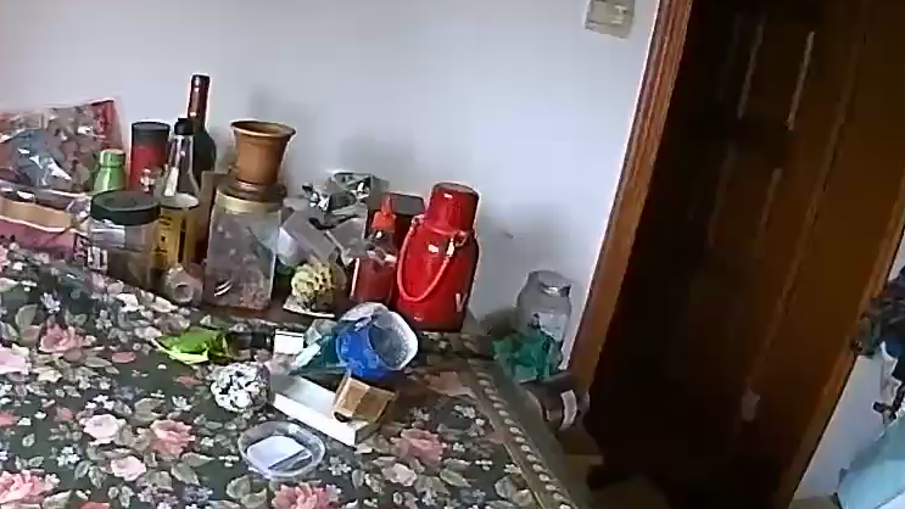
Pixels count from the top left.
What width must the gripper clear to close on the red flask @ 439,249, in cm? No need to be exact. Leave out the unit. 11
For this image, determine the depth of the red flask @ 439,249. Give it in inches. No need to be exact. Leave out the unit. 38
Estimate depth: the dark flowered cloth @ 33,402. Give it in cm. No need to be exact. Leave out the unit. 71
